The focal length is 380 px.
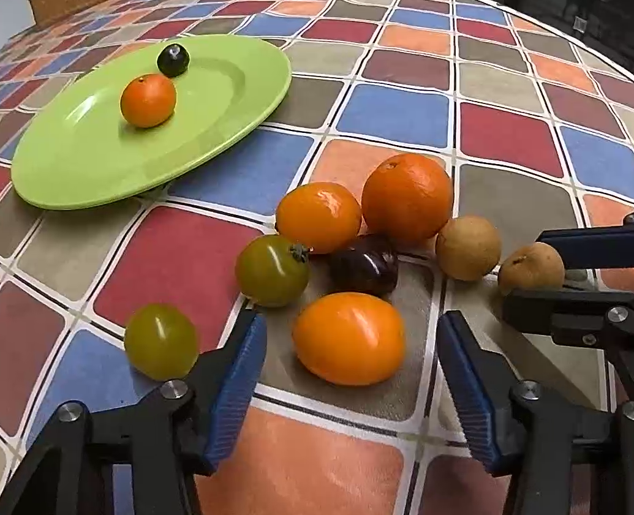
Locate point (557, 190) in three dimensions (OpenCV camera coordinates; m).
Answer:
(0.136, -0.036, 0.180)

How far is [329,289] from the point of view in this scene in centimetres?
15.2

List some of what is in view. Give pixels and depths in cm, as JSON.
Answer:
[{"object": "orange tomato", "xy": [350, 339], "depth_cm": 11.4}, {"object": "green tomato", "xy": [161, 340], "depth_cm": 12.1}]

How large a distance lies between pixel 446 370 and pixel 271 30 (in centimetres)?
36.4

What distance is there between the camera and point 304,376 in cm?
13.2

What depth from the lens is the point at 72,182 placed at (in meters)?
0.187

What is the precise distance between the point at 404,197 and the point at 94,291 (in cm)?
14.7

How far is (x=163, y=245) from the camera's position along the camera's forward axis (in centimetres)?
17.1

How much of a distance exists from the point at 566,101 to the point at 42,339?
15.29 inches

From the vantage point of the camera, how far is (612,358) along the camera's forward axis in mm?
84

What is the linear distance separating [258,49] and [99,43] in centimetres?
31.0

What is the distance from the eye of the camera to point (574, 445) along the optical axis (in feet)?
0.189

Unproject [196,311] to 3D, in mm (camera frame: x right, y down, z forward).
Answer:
(-50, 23, 150)

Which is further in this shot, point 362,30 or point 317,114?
point 362,30

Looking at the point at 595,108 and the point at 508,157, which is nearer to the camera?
the point at 508,157

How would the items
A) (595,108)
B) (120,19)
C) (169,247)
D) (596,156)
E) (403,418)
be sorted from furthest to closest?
(120,19), (595,108), (596,156), (169,247), (403,418)

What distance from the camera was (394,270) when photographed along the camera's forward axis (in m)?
0.137

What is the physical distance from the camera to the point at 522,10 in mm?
1083
